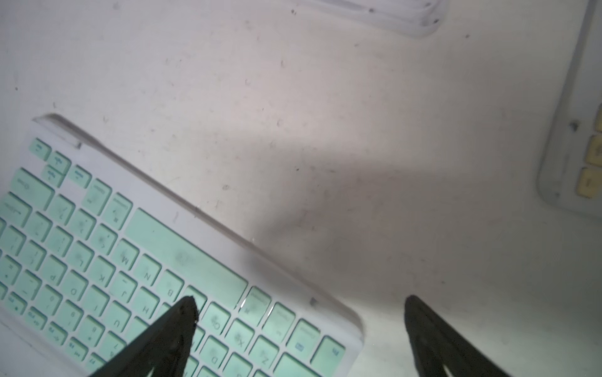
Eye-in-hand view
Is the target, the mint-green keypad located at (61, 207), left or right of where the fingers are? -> Pretty sure it's left.
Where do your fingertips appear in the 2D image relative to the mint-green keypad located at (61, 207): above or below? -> The fingertips appear below the mint-green keypad located at (61, 207) in the 2D image.
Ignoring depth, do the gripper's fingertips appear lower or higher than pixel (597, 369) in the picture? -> The gripper's fingertips are higher in the picture.
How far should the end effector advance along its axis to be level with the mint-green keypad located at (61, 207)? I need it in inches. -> The mint-green keypad located at (61, 207) is 2.2 inches ahead.
